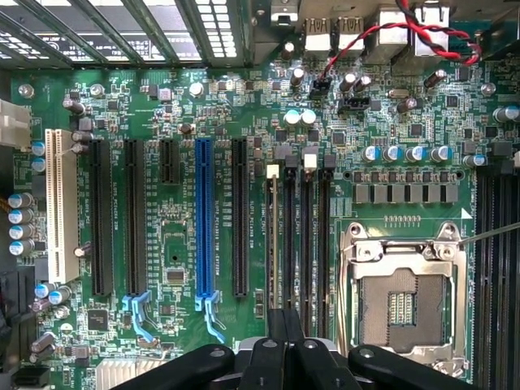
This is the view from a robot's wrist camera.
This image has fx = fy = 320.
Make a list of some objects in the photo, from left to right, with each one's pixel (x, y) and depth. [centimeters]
1. silver heatsink: [110, 373]; 18.6 cm
2. green motherboard: [210, 201]; 18.2 cm

